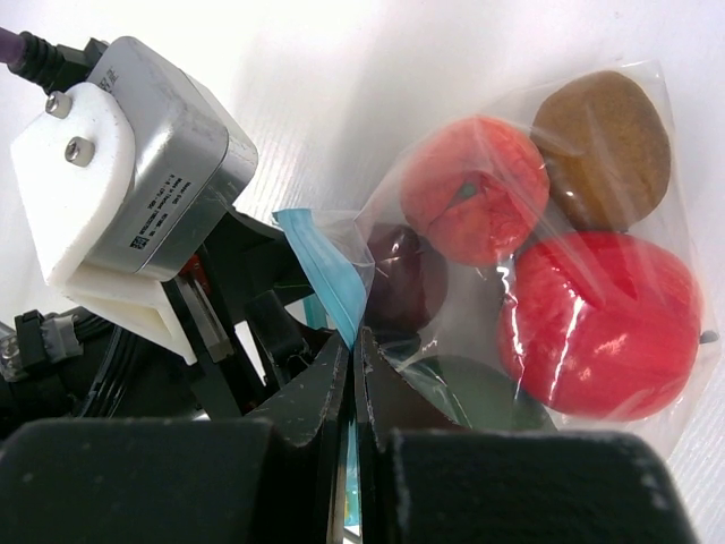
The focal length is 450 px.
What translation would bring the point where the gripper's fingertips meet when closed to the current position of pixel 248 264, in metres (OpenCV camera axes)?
(-0.049, -0.025, 0.058)

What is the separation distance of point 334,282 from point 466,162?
8.6 cm

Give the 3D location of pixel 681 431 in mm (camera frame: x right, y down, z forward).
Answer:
(159, 77, 219)

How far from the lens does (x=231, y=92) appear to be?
274 millimetres

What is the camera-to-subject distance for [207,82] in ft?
0.91

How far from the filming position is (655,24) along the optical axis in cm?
20.9

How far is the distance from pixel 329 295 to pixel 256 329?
0.02m

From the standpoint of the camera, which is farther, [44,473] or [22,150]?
[22,150]

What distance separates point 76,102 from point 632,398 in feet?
0.65

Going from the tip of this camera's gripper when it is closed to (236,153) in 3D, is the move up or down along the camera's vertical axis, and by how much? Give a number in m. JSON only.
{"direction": "up", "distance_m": 0.047}

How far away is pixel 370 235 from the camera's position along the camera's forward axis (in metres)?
0.21

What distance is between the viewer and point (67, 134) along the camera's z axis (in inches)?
3.61

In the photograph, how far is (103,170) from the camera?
85mm

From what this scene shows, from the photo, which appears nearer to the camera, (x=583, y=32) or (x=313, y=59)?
(x=583, y=32)

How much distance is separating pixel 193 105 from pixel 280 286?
14.3 centimetres

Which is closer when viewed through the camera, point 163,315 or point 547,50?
point 163,315

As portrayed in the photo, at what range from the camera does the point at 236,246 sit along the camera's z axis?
0.20m

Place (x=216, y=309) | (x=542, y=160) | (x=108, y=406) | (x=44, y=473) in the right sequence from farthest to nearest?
(x=542, y=160), (x=216, y=309), (x=108, y=406), (x=44, y=473)

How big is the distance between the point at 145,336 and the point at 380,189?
0.505 feet

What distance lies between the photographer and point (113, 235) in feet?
0.31

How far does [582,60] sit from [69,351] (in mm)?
254

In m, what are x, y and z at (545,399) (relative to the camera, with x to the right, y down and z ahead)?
(0.077, 0.052, 0.185)

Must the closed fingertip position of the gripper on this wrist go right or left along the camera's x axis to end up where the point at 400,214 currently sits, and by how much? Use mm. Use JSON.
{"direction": "right", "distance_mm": 22}

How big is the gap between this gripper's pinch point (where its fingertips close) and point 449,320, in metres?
0.08

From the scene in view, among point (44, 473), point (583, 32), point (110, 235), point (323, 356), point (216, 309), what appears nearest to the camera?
point (44, 473)

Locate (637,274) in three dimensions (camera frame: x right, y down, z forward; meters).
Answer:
(0.109, 0.000, 0.174)

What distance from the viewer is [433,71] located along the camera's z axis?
9.43 inches
